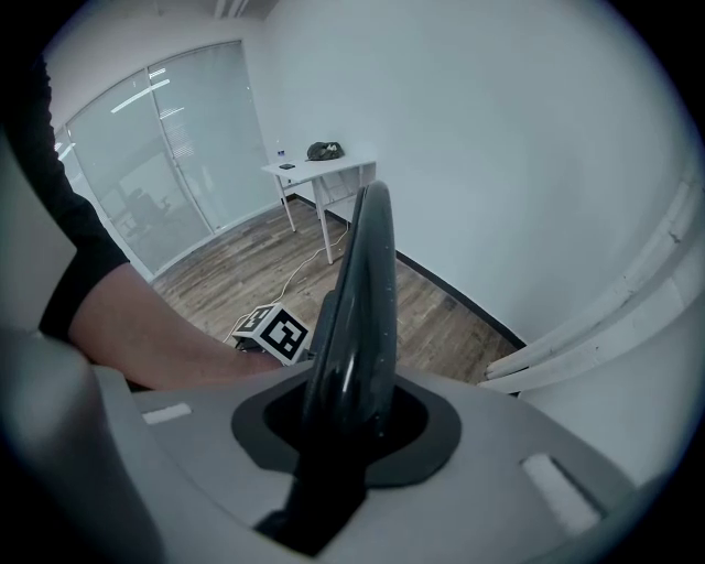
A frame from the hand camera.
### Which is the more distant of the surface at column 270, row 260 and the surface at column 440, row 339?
the surface at column 270, row 260

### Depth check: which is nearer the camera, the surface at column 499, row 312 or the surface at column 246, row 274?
the surface at column 499, row 312

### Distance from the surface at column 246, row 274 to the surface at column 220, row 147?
175.0 cm

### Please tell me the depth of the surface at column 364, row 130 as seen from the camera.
96.9 cm

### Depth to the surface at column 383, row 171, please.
108.0 cm

